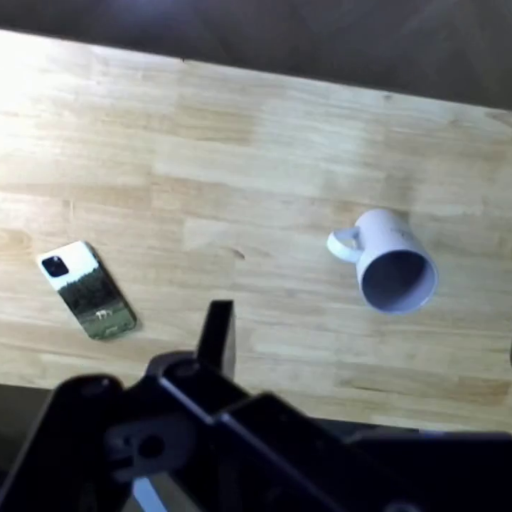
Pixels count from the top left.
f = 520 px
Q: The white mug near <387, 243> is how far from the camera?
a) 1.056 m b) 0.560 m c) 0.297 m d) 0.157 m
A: b)
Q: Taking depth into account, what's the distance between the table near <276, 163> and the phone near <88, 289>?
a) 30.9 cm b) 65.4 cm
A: a)
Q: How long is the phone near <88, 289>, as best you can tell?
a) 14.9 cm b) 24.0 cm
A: a)
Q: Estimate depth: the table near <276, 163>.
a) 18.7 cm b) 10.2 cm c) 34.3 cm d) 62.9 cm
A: d)
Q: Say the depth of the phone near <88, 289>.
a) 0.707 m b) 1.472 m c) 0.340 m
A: a)
